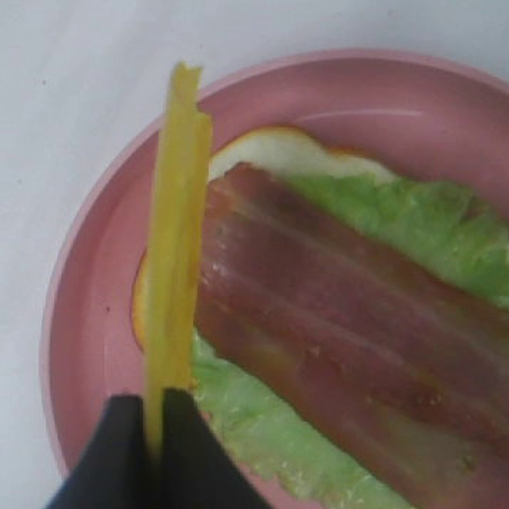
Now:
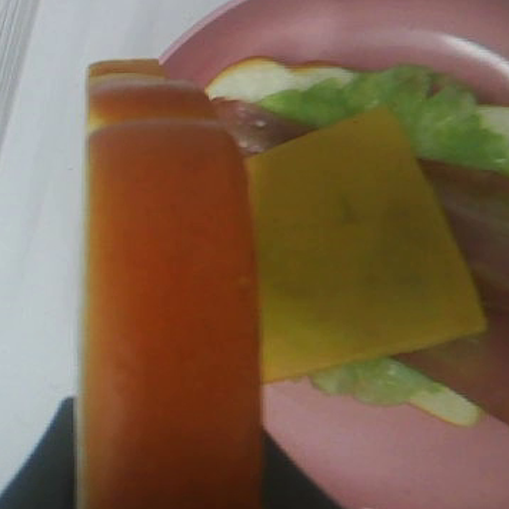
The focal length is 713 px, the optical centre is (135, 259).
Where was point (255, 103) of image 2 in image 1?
[283, 176]
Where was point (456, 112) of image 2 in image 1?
[488, 244]
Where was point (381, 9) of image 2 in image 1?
[419, 106]
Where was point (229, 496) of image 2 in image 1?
on the gripper
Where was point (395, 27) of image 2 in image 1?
[425, 127]
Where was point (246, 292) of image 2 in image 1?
moved
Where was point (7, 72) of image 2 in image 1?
out of view
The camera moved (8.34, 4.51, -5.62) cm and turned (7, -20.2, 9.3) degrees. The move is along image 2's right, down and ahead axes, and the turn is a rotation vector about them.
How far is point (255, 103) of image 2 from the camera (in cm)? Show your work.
Same point in image 1: (283, 176)
Lens distortion: small
Without the rotation = (283, 176) rotated by (-7, 20.2, -9.3) degrees = (564, 210)
Disparity in x = 564 − 255 = 309 px
Pixels from centre = 564 − 135 = 429 px
Depth = (focal length × move right − pixels from centre × move ahead) ÷ disparity = (713 × 8.34 − 429 × (-5.62)) ÷ 309 = (5946.42 − (-2410.98)) ÷ 309 = 8357.4 ÷ 309 = 27.0 cm
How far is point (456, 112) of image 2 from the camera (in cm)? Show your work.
Same point in image 1: (488, 244)
Lens distortion: small
Without the rotation = (488, 244) rotated by (-7, 20.2, -9.3) degrees = (884, 242)
Disparity in x = 884 − 456 = 428 px
Pixels from centre = 884 − 135 = 749 px
Depth = (focal length × move right − pixels from centre × move ahead) ÷ disparity = (713 × 8.34 − 749 × (-5.62)) ÷ 428 = (5946.42 − (-4209.38)) ÷ 428 = 10155.8 ÷ 428 = 23.7 cm
